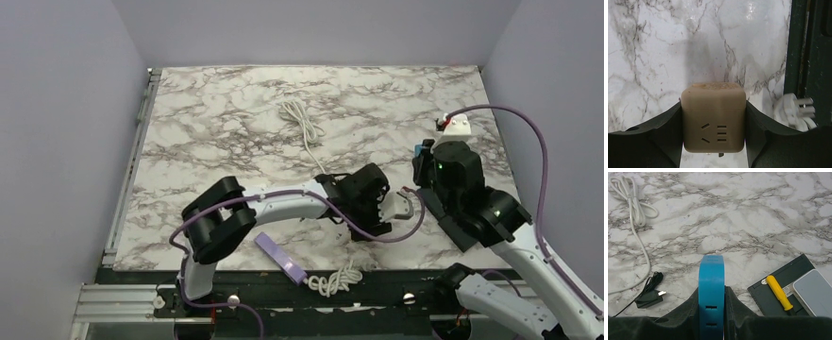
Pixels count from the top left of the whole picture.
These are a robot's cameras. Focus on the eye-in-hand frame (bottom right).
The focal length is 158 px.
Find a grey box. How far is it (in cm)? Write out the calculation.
Pixel: (819, 293)
Opposite edges: (805, 308), (831, 286)
Apparent size = √((831 - 805)² + (308 - 286)²) = 34 px
Actual size ≈ 7.3 cm
Depth = focal length × actual size / apparent size = 158 × 7.3 / 34 = 33.9 cm
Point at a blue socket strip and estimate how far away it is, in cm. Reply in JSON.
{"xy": [710, 308], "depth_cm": 10.0}
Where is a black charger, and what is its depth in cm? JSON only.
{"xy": [648, 296], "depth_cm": 35.6}
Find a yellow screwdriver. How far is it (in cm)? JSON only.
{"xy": [779, 293], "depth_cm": 33.9}
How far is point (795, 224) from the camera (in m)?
0.423
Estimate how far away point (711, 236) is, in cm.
42.2
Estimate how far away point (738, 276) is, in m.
0.393
